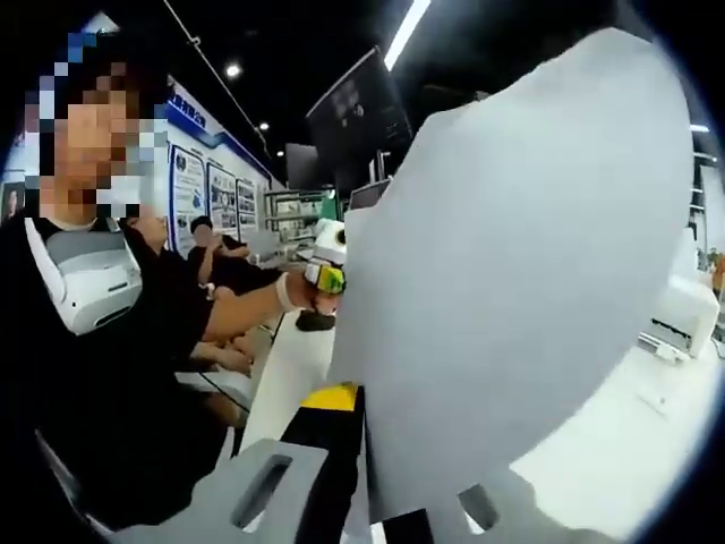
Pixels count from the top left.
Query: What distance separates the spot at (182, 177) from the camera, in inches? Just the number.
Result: 64.2
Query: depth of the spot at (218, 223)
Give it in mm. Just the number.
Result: 2509
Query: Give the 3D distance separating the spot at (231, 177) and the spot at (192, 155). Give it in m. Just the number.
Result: 1.210
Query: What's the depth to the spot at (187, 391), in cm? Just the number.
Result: 41.0
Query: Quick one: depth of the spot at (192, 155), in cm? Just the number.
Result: 173.5
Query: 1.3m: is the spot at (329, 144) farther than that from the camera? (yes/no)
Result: no
